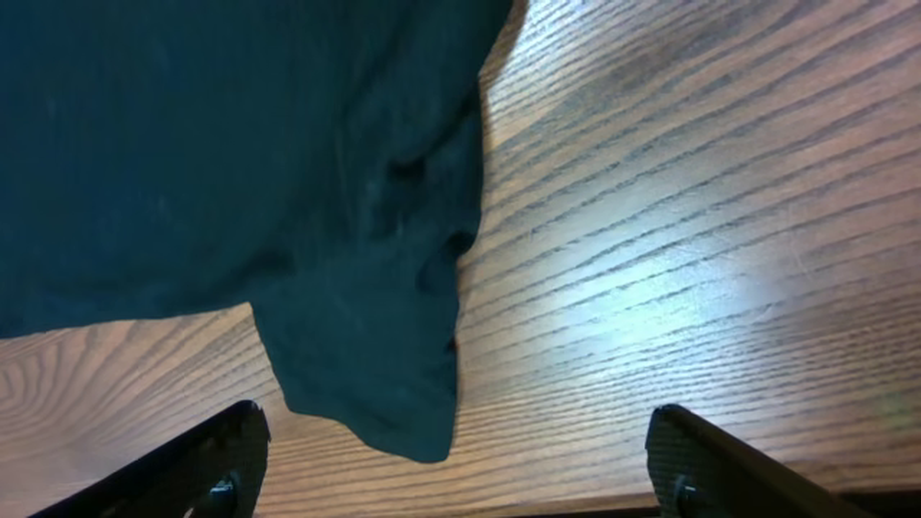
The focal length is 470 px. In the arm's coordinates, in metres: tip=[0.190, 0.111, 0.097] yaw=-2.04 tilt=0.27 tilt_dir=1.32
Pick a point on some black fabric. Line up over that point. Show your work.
Black fabric: at (241, 148)
Spot straight below the gripper: (527, 221)
Gap right in the image ~ -0.130 m
Gap up in the image ~ 0.020 m
Image right, in the arm's axes = (cos(yaw), sin(yaw)) = (cos(-2.04), sin(-2.04)) = (-0.452, -0.892)
Image up, in the arm's axes = (-sin(yaw), cos(yaw)) = (0.892, -0.452)
Move = gap right * image right + gap up * image up = -0.130 * (-0.452, -0.892) + 0.020 * (0.892, -0.452) = (0.077, 0.107) m
Target = tip + move = (0.190, 0.111) + (0.077, 0.107) = (0.267, 0.218) m
Length of the move = sqrt(0.077**2 + 0.107**2) = 0.132 m
Lined up before moving (within 0.02 m)? 0.132 >= 0.02, so no
